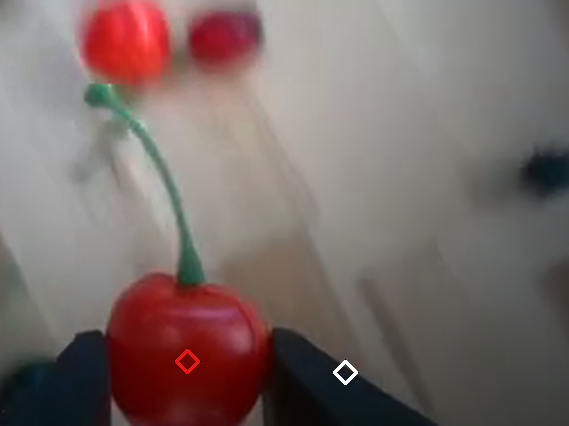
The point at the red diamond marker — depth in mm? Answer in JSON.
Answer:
{"result_mm": 94}
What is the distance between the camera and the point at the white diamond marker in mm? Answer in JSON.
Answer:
{"result_mm": 93}
